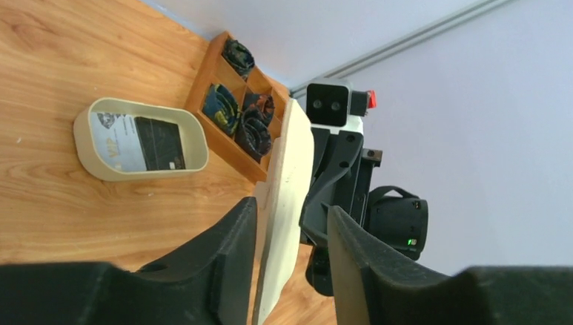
Query: How far is point <478, 244> away from point <375, 194>, in millimetres? Leave out the unit.
Result: 589
Query: Of the two, point <478, 244> and point <87, 317>, which is closest to the camera?
Result: point <87, 317>
Query: Is point <414, 133> or is point <402, 258> the farther one from the camera?
Result: point <414, 133>
Query: Could you estimate how far point <259, 125> is from the camera, in millimetres? Leave out the unit.
Result: 663
